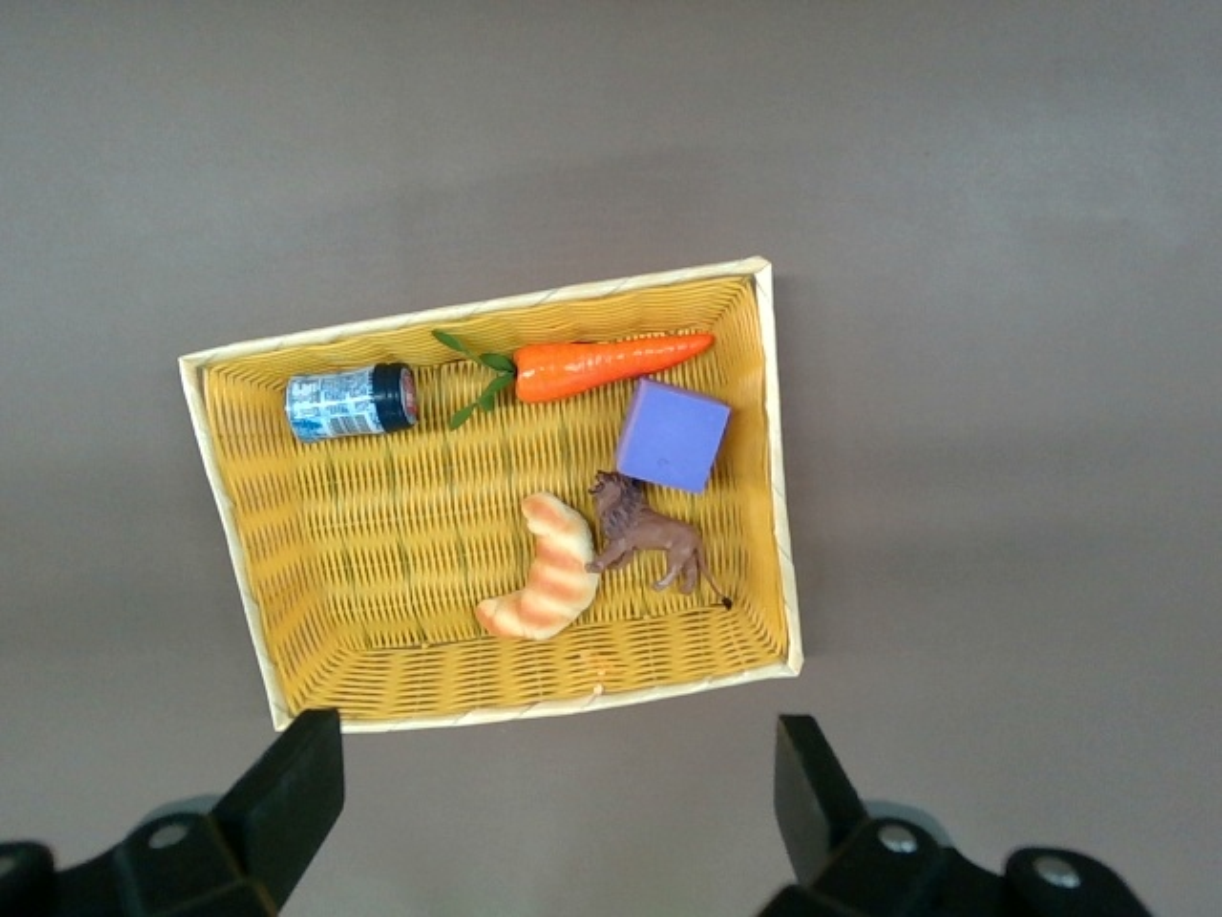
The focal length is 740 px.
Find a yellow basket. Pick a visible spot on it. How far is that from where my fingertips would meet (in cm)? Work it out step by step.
Where the fingertips would meet: pixel (567, 730), depth ~ 16.4 cm
Yellow basket: pixel (241, 514), depth ~ 51.2 cm
Ahead = object depth - fingertip depth = 51.2 - 16.4 = 34.8 cm
Right of the fingertips ~ -25.0 cm
Down from the fingertips ~ -2.3 cm
Straight-line distance = sqrt(ahead**2 + right**2 + down**2) = sqrt(34.8**2 + (-25.0)**2 + (-2.3)**2) = 42.9 cm
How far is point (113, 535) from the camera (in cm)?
56.9
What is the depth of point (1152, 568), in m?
0.58
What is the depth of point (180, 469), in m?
0.56
